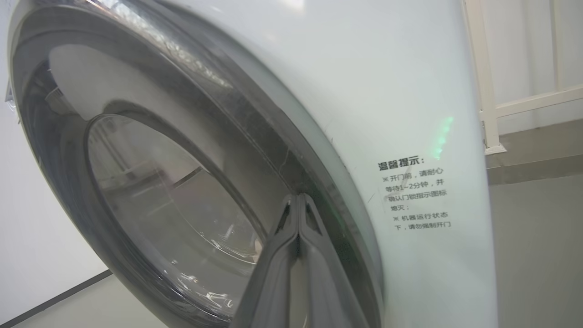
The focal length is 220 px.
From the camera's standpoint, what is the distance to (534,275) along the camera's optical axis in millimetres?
442

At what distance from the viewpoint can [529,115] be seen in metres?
0.722

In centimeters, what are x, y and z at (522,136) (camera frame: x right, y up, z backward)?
(79.6, 8.8, -73.0)

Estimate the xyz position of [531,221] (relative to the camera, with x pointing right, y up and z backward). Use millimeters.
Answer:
(628, -153, -548)

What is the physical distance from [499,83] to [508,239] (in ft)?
1.661

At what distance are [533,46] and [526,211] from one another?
0.501 meters

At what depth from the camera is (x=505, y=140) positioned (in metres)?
0.748

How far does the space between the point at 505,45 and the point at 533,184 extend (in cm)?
43.4

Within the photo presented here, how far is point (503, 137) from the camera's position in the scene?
0.757 meters

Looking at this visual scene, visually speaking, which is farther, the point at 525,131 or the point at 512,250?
the point at 525,131

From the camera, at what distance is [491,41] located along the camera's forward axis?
671 millimetres

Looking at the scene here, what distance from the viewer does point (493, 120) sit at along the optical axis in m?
0.719

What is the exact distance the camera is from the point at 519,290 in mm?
432

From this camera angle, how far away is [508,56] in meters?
0.669

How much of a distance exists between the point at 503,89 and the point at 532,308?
0.658 m
